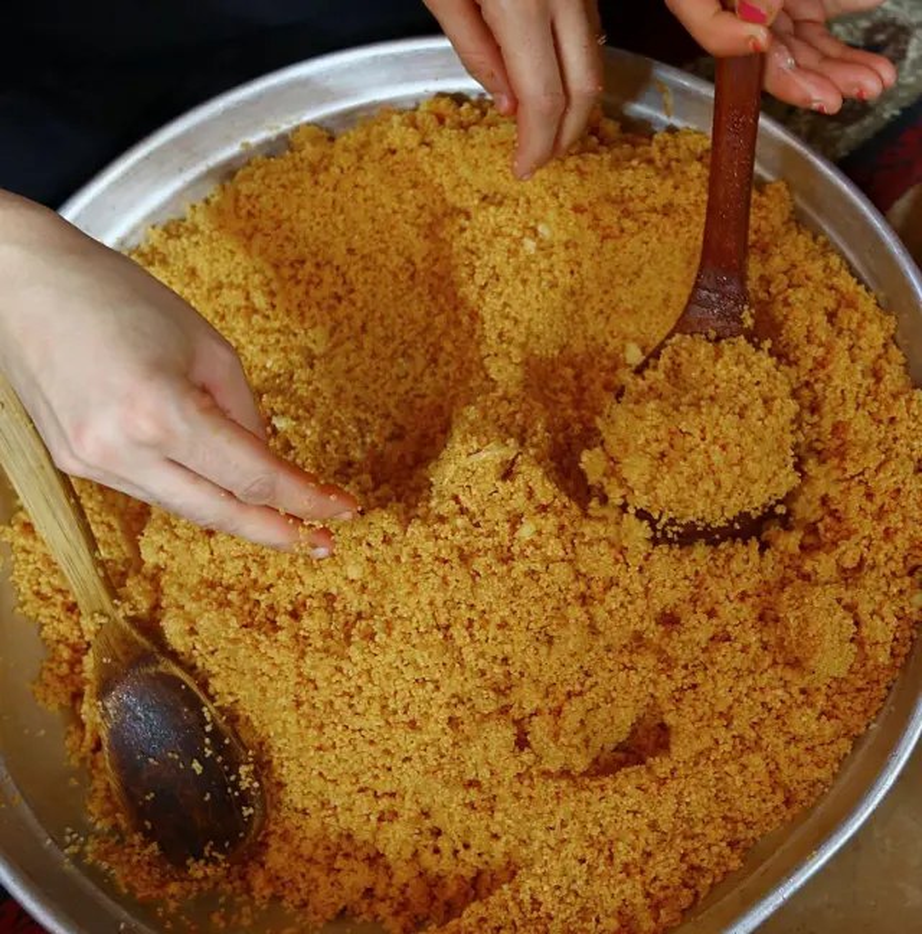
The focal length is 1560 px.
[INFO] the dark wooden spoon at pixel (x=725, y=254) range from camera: 65.0 cm
